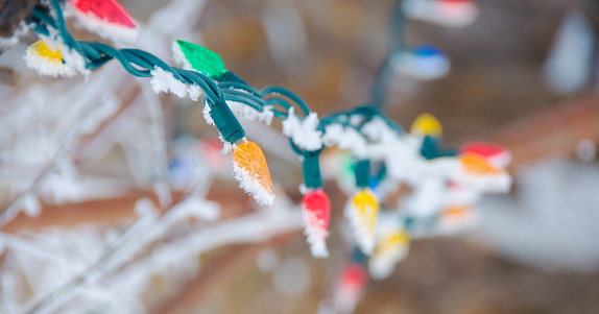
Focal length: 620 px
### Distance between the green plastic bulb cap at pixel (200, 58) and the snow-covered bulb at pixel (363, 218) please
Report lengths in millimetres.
125

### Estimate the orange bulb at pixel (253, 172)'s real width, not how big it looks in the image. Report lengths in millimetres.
13

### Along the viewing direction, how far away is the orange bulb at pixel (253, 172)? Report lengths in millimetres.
246

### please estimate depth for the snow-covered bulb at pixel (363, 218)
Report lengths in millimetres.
329

